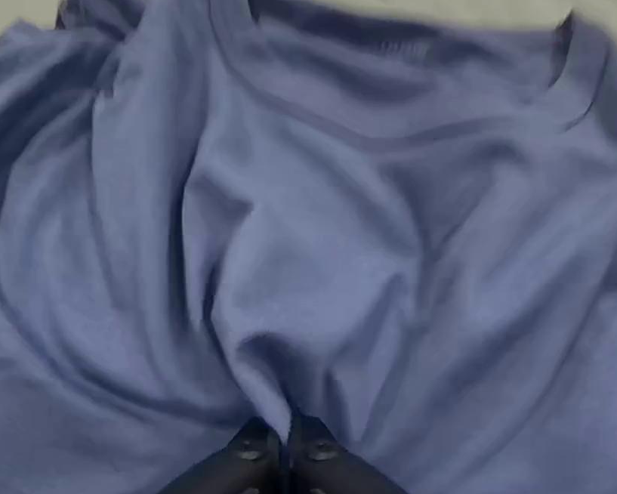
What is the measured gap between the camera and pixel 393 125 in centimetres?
14.4

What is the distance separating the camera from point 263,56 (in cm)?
14.7

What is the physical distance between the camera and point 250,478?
0.078 m

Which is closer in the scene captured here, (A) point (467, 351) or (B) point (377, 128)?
(A) point (467, 351)

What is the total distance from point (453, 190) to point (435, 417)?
0.240 ft

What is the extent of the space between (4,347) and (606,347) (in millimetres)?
210

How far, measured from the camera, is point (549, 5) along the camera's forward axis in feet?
0.446

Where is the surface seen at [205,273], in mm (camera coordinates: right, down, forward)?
(-30, 8, 122)

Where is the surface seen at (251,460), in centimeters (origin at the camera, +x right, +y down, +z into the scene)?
(-1.2, 4.5, 8.3)

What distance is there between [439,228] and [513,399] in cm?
6.0

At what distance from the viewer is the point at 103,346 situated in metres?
0.114

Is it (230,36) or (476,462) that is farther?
(230,36)

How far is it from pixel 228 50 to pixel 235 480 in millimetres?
139

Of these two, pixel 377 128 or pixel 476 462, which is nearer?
pixel 476 462

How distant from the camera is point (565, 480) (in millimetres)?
117

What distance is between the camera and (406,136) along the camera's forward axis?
0.143 m

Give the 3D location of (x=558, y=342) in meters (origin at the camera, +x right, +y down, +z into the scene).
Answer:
(0.084, 0.032, 0.126)

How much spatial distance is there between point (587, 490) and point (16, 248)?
216mm

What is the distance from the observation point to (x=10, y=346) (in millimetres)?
115

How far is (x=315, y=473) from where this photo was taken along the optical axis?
8.0 cm

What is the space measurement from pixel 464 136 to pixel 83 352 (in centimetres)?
14.3
